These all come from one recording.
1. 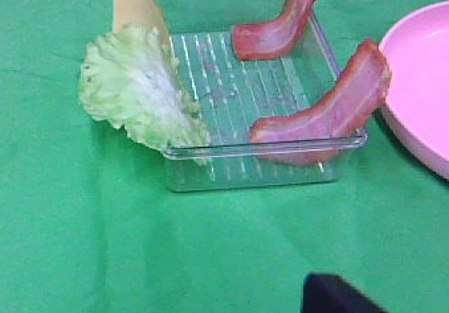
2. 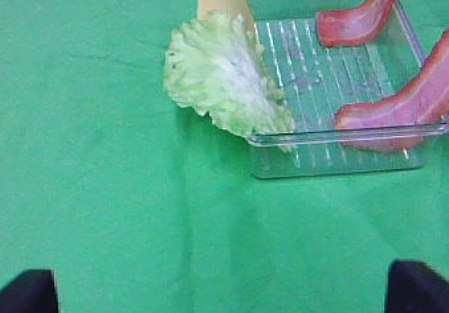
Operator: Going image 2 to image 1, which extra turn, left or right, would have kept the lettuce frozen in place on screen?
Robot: left
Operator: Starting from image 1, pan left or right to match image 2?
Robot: left
